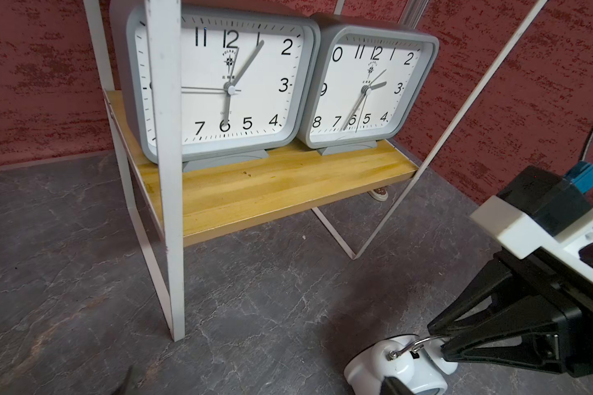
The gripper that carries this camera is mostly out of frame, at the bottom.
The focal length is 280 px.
Q: Is the grey clock @ (375, 59) less than 46 cm from the gripper's fingertips? (yes/no)
A: Yes.
